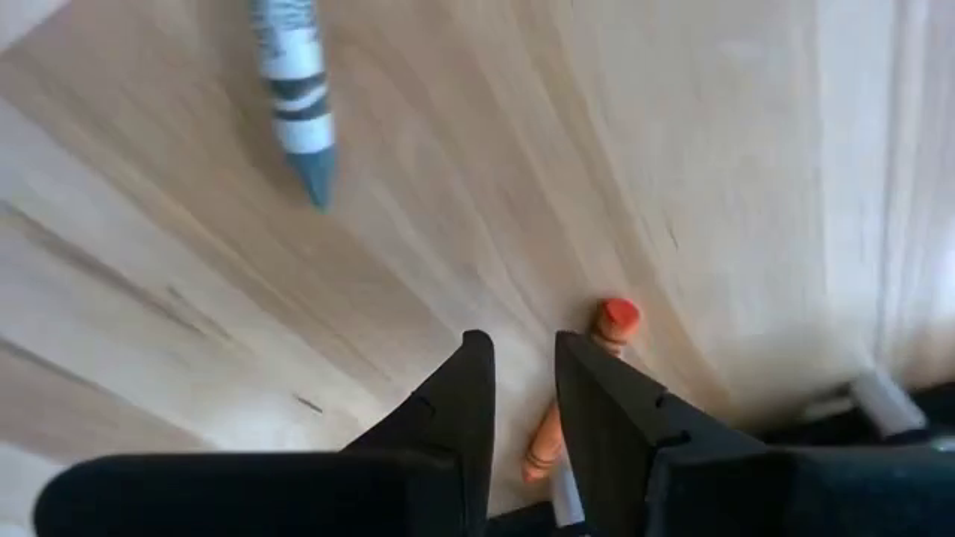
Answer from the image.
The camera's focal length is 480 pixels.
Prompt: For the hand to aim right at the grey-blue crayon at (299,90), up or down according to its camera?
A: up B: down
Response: A

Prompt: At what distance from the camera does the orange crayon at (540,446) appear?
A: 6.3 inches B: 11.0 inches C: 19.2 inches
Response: A

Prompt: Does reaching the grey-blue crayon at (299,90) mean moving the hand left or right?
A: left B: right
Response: A

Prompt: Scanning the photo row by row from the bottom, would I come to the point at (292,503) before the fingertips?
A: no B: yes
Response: B

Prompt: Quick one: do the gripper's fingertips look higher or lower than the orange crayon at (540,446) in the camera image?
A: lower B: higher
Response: B

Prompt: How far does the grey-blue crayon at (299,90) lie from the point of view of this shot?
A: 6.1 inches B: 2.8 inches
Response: B

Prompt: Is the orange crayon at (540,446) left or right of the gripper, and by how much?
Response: 0.3 inches right

